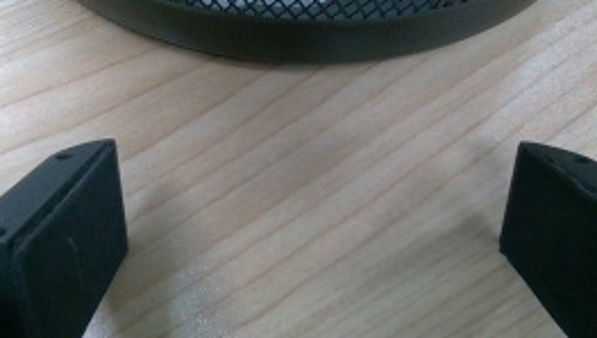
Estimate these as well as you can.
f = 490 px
Prompt: Not the pixel distance, the real one: how far is the surface at (570,216) from the surface at (289,55)?
Response: approx. 7.4 cm

Prompt: is the surface at (7,207) closer than 20 cm to the camera
Response: yes

Prompt: I want to know how far the surface at (66,248) is from the camera.
Response: approx. 7.4 cm

Prompt: In terms of distance from the camera, does the surface at (570,216) exceed the surface at (232,257)?
Response: no

Prompt: In this picture, how far from the camera is the surface at (289,55)?
Response: approx. 12.6 cm

